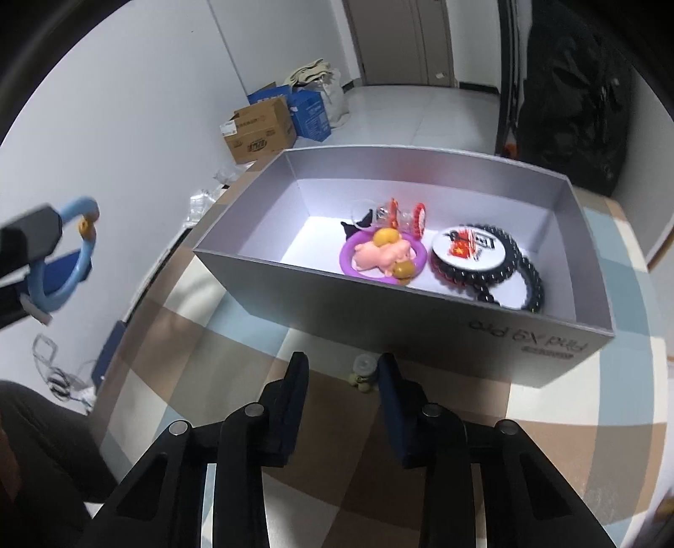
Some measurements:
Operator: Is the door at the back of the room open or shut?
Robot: It looks shut.
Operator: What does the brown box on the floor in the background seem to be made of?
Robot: It seems to be made of cardboard.
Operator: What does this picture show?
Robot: A black two-fingered gripper is in front of a grey box lid holding small trinkets and beaded bracelets on a checked tablecloth, with another gripper holding a blue ring at the left.
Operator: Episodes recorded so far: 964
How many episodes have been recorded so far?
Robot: 964 episodes
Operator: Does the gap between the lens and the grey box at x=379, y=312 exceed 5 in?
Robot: No.
